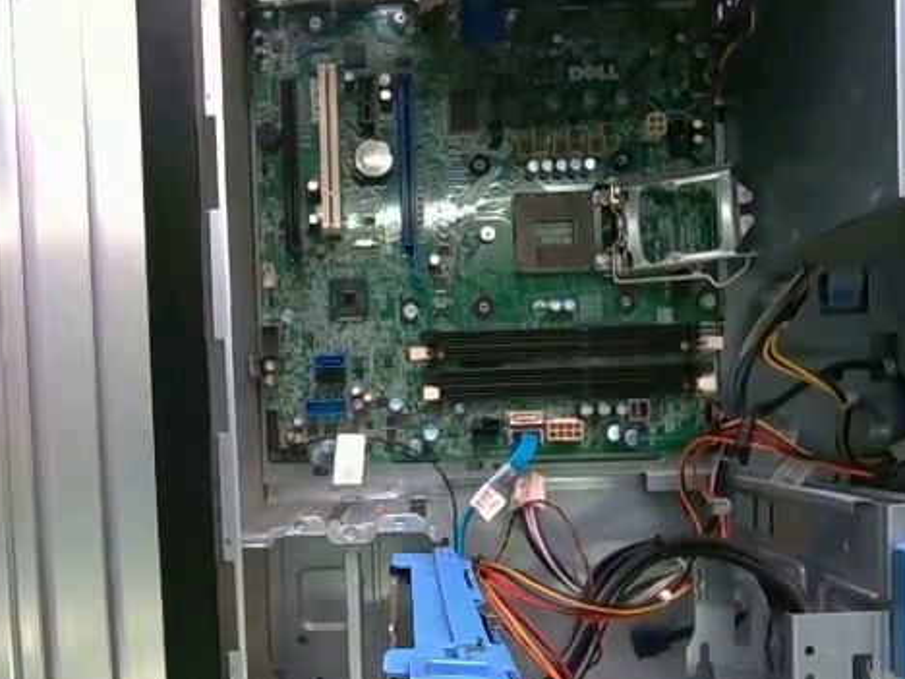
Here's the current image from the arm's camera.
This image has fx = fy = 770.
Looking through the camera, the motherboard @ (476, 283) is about 41cm away.
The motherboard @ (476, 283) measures 24cm across.
